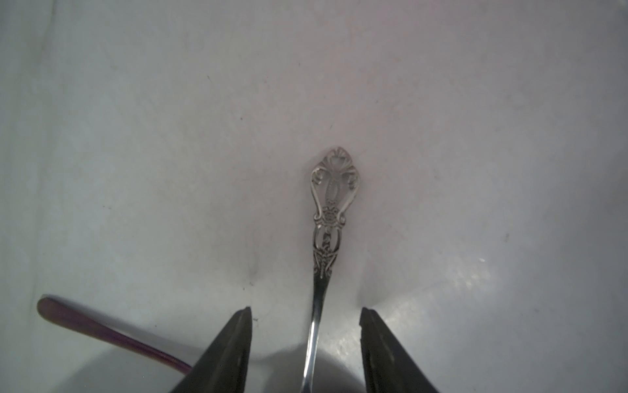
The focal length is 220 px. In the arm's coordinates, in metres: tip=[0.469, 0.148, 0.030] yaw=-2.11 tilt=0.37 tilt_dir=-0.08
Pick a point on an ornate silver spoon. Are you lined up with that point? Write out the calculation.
Ornate silver spoon: pixel (327, 203)
Going straight down, the gripper lands at: (310, 303)
Gap right in the picture: about 0.007 m
Gap up in the picture: about 0.046 m
Picture right, in the arm's axes = (cos(yaw), sin(yaw)) = (cos(-2.11), sin(-2.11)) = (-0.513, -0.858)
Picture up, in the arm's axes = (-sin(yaw), cos(yaw)) = (0.858, -0.513)
Move = gap right * picture right + gap up * picture up = 0.007 * (-0.513, -0.858) + 0.046 * (0.858, -0.513) = (0.036, -0.030) m
Goal = tip + move = (0.469, 0.148) + (0.036, -0.030) = (0.505, 0.118) m
Length of the move = sqrt(0.036^2 + (-0.030)^2) = 0.047 m
Lined up (within 0.02 m)? 0.047 >= 0.02, so no
